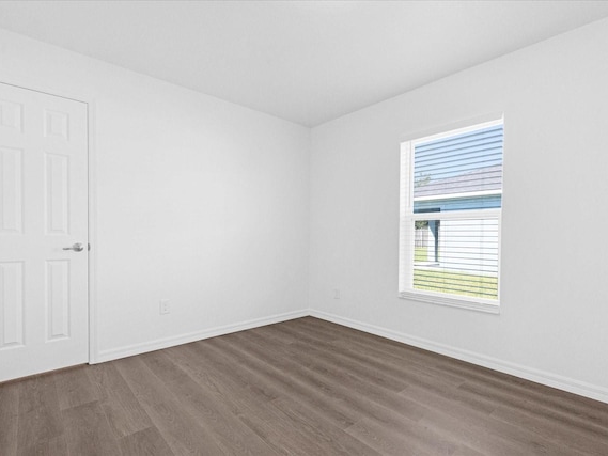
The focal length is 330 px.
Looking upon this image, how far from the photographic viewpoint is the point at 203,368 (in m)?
2.73

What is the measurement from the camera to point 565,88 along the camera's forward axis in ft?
7.48

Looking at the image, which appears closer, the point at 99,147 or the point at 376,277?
the point at 99,147

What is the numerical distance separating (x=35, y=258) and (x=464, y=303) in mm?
3500

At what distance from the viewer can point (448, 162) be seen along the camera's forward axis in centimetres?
306

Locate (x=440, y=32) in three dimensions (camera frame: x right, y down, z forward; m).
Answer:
(0.99, -1.41, 2.34)

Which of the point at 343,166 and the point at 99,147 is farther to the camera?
the point at 343,166

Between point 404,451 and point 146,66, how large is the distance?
11.4 ft

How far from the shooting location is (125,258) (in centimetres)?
304

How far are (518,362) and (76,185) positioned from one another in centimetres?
382

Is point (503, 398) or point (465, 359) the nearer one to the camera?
point (503, 398)

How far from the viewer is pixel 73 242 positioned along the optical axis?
2801 millimetres

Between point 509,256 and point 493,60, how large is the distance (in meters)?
1.62

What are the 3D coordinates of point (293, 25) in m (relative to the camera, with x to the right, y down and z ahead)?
(-0.07, -1.44, 2.35)

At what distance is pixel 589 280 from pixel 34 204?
4.08 meters

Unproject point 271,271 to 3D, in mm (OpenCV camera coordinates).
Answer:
(-394, 547, 4147)

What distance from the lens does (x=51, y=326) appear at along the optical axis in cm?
270

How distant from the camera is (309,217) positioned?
4548mm

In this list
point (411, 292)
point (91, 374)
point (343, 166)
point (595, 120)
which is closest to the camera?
point (595, 120)

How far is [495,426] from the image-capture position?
185 centimetres

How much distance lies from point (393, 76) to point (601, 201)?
190 centimetres

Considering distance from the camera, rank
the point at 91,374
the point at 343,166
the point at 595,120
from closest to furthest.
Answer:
the point at 595,120 → the point at 91,374 → the point at 343,166

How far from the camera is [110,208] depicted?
2.95 m
